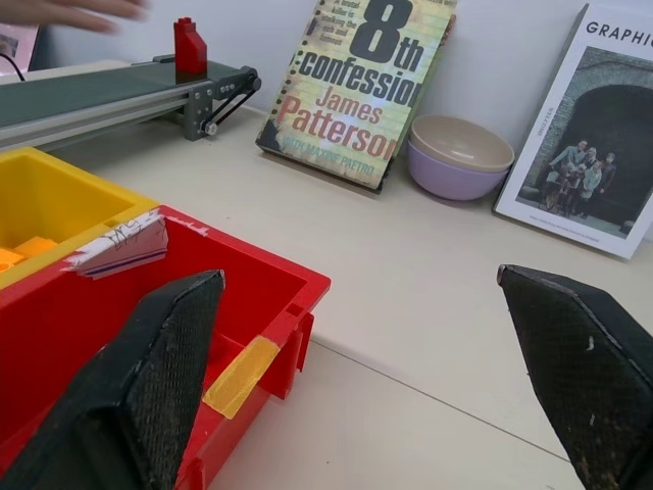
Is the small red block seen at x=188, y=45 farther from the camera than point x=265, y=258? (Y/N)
Y
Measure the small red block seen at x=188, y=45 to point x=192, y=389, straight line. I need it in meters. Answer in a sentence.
Measured point to point, the small red block seen at x=188, y=45 and point x=192, y=389 are 0.556 meters apart.
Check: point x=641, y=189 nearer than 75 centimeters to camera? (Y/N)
Y
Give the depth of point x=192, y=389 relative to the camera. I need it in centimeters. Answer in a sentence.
The distance from the camera to point x=192, y=389 is 8.0 centimeters.
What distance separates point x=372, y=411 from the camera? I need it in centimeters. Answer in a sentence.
The depth of point x=372, y=411 is 26.0 centimeters.
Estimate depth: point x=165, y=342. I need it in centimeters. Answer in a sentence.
Along the camera's viewing axis, point x=165, y=342 is 6.8 centimeters out.
